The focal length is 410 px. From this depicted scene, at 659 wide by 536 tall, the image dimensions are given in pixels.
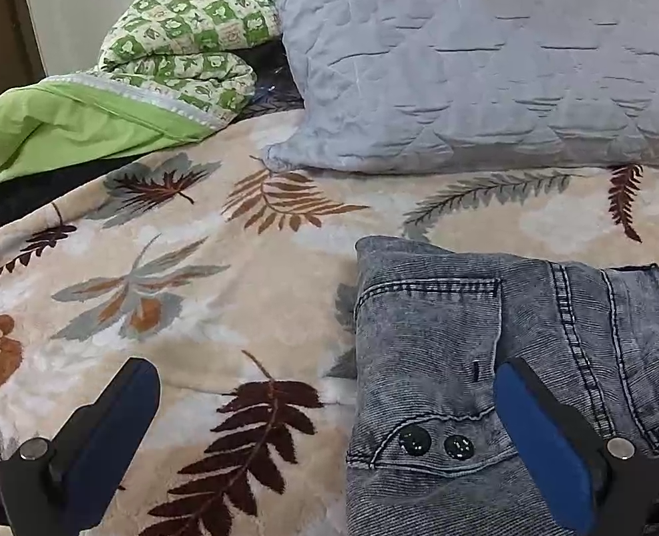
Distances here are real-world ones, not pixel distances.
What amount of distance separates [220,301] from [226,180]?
208 millimetres

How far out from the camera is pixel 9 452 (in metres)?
0.20

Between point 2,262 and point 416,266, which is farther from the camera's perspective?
point 2,262

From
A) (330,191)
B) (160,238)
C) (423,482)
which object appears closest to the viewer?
(423,482)

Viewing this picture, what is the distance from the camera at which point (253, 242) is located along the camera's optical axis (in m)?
0.37

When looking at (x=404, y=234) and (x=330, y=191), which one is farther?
(x=330, y=191)

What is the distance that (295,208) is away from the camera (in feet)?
1.35

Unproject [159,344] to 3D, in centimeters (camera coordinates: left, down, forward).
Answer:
(12.0, 5.5, 27.0)

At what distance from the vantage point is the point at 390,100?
412 mm

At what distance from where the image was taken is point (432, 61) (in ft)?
1.35

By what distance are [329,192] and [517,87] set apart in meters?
0.25

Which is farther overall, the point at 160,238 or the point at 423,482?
the point at 160,238

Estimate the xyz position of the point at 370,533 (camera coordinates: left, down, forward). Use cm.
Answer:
(-1.7, 10.9, 14.2)

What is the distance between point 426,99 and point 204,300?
30.4cm

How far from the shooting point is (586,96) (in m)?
0.38

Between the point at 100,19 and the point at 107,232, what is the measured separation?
31.30 inches

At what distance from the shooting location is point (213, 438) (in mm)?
223

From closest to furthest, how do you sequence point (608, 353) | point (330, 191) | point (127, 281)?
point (608, 353)
point (127, 281)
point (330, 191)

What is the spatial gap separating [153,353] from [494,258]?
235mm

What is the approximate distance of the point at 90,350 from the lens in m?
0.28

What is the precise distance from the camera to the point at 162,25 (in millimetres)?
466

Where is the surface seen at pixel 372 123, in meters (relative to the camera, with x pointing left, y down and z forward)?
(-0.047, -0.154, 0.418)

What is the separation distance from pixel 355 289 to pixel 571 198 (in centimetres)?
27.1
